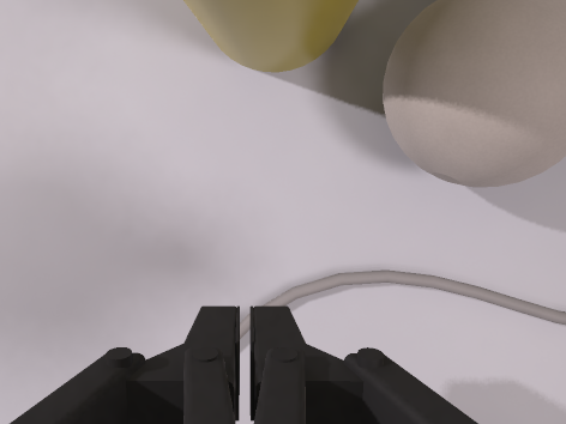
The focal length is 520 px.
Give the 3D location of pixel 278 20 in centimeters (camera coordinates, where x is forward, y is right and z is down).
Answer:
(12.0, -0.1, -4.4)

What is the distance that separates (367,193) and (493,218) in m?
0.042

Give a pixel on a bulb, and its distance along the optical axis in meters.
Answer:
(494, 86), 0.124 meters

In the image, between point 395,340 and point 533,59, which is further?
point 395,340

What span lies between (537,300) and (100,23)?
0.175 meters

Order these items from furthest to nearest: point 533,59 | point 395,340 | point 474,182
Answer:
point 395,340, point 474,182, point 533,59

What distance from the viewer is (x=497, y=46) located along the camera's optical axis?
12.4cm

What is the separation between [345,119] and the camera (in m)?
0.178

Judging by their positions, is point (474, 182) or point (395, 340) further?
point (395, 340)

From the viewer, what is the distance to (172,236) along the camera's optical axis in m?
0.177

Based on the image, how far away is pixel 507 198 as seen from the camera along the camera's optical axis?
0.580 ft

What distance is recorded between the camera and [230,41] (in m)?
0.146

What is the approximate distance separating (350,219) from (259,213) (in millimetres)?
31

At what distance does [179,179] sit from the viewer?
17.8 cm

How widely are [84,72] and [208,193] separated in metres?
0.062

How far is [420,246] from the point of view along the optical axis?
0.176 m

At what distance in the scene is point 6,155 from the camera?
0.179 metres

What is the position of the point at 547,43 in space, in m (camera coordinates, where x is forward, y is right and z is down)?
(0.123, 0.060, -0.038)
